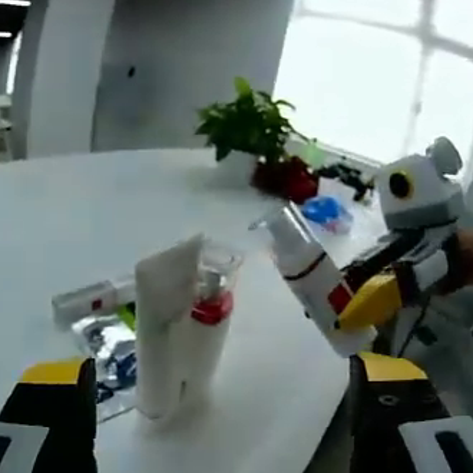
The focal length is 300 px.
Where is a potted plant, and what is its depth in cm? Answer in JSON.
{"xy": [248, 131], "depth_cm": 94.9}
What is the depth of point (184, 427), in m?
0.24
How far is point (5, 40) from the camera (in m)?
3.58
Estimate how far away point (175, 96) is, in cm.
264.7
